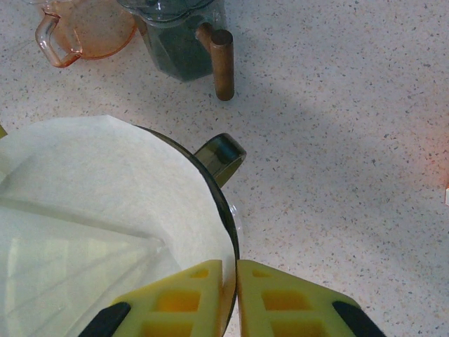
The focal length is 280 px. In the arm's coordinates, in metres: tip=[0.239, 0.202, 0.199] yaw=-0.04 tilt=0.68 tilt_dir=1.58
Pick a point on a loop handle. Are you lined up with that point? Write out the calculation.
Loop handle: pixel (221, 156)
Where the gripper would land if it went straight down: (236, 246)
Error right in the image ~ -0.004 m
Error up in the image ~ 0.046 m
Image right, in the arm's axes = (cos(yaw), sin(yaw)) = (cos(-0.04), sin(-0.04)) = (0.999, -0.040)
Image up, in the arm's axes = (-sin(yaw), cos(yaw)) = (0.040, 0.999)
Move = error right * image right + error up * image up = -0.004 * (0.999, -0.040) + 0.046 * (0.040, 0.999) = (-0.002, 0.046) m
Target = tip + move = (0.239, 0.202) + (-0.002, 0.046) = (0.237, 0.248) m
Length of the move = sqrt((-0.002)**2 + 0.046**2) = 0.046 m
Lined up (within 0.02 m)? 0.046 >= 0.02, so no
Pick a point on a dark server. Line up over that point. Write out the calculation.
Dark server: pixel (186, 42)
Where the gripper would land if it went straight down: (236, 246)
Error right in the image ~ -0.043 m
Error up in the image ~ 0.184 m
Image right, in the arm's axes = (cos(yaw), sin(yaw)) = (cos(-0.04), sin(-0.04)) = (0.999, -0.040)
Image up, in the arm's axes = (-sin(yaw), cos(yaw)) = (0.040, 0.999)
Move = error right * image right + error up * image up = -0.043 * (0.999, -0.040) + 0.184 * (0.040, 0.999) = (-0.036, 0.186) m
Target = tip + move = (0.239, 0.202) + (-0.036, 0.186) = (0.203, 0.388) m
Length of the move = sqrt((-0.036)**2 + 0.186**2) = 0.189 m
Lined up to begin with (within 0.02 m)? 0.189 >= 0.02, so no
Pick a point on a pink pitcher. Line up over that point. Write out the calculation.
Pink pitcher: pixel (84, 31)
Where the gripper would land if it went straight down: (236, 246)
Error right in the image ~ -0.181 m
Error up in the image ~ 0.251 m
Image right, in the arm's axes = (cos(yaw), sin(yaw)) = (cos(-0.04), sin(-0.04)) = (0.999, -0.040)
Image up, in the arm's axes = (-sin(yaw), cos(yaw)) = (0.040, 0.999)
Move = error right * image right + error up * image up = -0.181 * (0.999, -0.040) + 0.251 * (0.040, 0.999) = (-0.171, 0.258) m
Target = tip + move = (0.239, 0.202) + (-0.171, 0.258) = (0.068, 0.460) m
Length of the move = sqrt((-0.171)**2 + 0.258**2) = 0.310 m
Lined up to begin with (within 0.02 m)? 0.310 >= 0.02, so no
